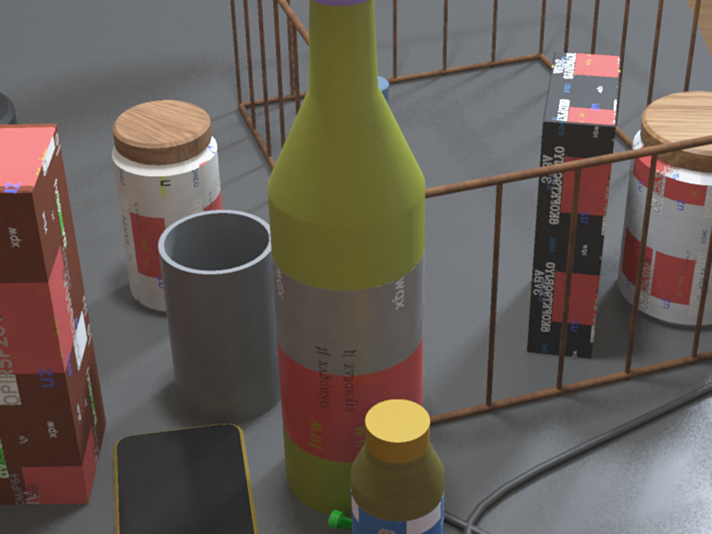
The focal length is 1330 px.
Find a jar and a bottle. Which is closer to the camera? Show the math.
Jar: pixel (161, 182), depth: about 80.4 cm
Bottle: pixel (397, 473), depth: about 61.4 cm
Comparison: 61.4 < 80.4
Closer to the camera: bottle
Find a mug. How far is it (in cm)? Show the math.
Location: (221, 315)
Opposite edges: (212, 211), (226, 422)
Size in the image = sqrt((226 - 212)^2 + (422 - 211)^2) = 211 px
Physical size: about 12.3 cm
Depth = focal length * physical size / size in the image = 1330 * 12.3 / 211 = 77.5 cm
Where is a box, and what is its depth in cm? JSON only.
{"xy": [564, 140], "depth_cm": 73.8}
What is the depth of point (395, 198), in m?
0.613
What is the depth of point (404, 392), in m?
0.679
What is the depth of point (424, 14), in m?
1.250
